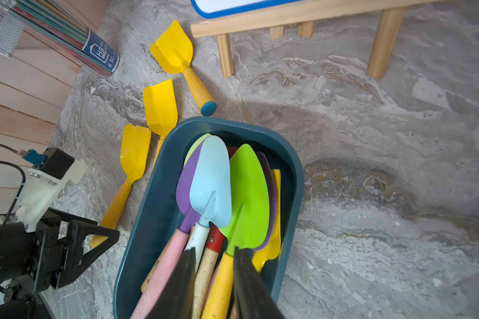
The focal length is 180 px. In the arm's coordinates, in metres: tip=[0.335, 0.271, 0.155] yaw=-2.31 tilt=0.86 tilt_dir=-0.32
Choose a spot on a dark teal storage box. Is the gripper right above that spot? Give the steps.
Dark teal storage box: pixel (159, 216)
Spot straight below the gripper: (260, 237)
Error right in the picture ≈ -0.132 m
Error up in the picture ≈ 0.018 m
Picture right, in the arm's axes = (cos(yaw), sin(yaw)) = (cos(-2.31), sin(-2.31)) = (-0.674, -0.739)
Picture up, in the arm's axes = (-sin(yaw), cos(yaw)) = (0.739, -0.674)
Move = error right * picture right + error up * picture up = -0.132 * (-0.674, -0.739) + 0.018 * (0.739, -0.674) = (0.102, 0.085) m
New position = tip + move = (0.335, 0.271) + (0.102, 0.085) = (0.437, 0.356) m
Length of the move = sqrt(0.102^2 + 0.085^2) = 0.133 m
Lined up (within 0.02 m)? 0.133 >= 0.02, so no
